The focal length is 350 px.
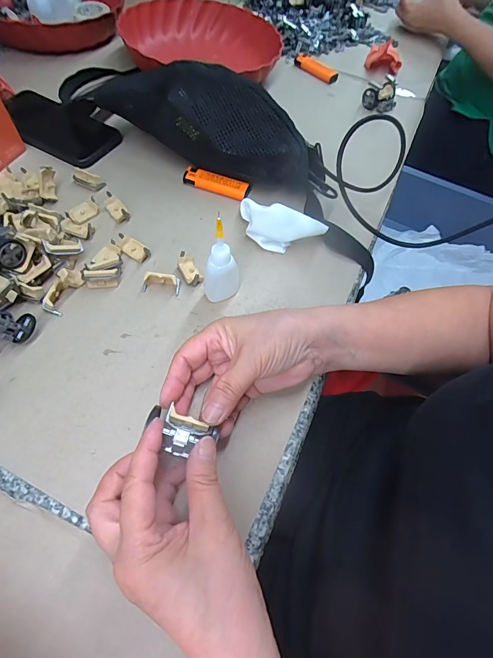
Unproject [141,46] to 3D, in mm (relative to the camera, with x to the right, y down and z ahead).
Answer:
(-175, -471, 589)

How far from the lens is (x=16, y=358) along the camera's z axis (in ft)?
1.009

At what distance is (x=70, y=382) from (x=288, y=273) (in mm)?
240

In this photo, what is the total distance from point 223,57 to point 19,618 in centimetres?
78.9

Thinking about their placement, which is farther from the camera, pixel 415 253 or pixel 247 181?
pixel 415 253

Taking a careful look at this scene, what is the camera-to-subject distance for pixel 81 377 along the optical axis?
30.5cm

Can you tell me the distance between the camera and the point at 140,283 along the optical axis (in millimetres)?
358

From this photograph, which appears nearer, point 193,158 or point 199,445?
point 199,445

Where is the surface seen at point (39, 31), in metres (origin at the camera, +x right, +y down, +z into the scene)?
(-0.320, -0.457, 0.544)

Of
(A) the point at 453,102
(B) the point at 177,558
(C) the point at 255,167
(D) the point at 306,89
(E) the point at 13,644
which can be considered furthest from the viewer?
(A) the point at 453,102

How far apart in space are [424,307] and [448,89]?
73.5cm

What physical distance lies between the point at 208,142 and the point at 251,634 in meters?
0.428

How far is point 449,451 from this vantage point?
0.655ft

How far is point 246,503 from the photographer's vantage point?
26.7 cm

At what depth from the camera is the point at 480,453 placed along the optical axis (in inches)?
7.12

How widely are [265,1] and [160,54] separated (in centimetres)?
30.3

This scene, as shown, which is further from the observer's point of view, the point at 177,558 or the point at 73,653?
the point at 73,653

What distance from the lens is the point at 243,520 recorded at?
261mm

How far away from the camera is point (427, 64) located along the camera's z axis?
2.147 feet

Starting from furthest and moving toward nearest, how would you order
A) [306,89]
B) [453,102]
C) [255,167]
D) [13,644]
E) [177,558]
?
[453,102], [306,89], [255,167], [13,644], [177,558]

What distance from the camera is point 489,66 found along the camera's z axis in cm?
66.1

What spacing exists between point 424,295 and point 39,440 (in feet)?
1.140

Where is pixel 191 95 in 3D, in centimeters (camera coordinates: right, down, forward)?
(-6.1, -25.9, 39.2)
